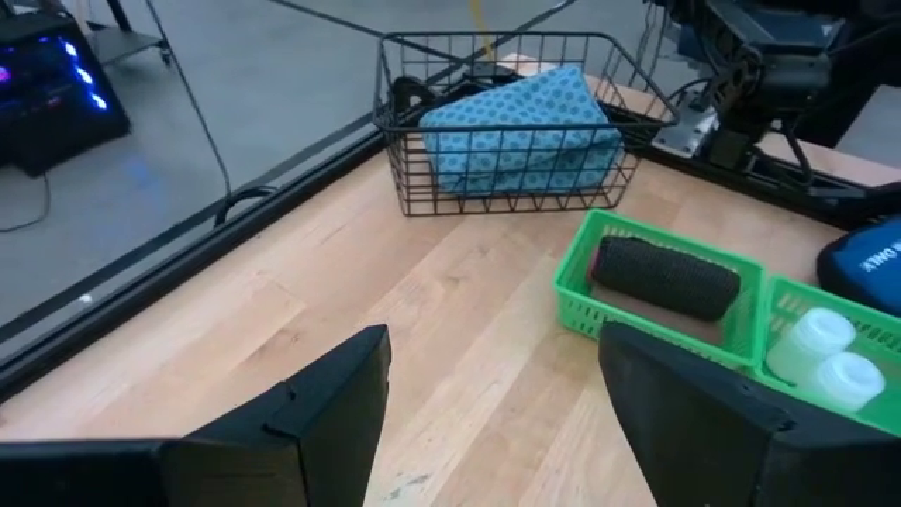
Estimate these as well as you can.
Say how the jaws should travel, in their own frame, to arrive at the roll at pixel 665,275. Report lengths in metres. 0.157 m to the right, 0.080 m down, 0.239 m forward
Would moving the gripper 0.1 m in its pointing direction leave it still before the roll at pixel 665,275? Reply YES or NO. YES
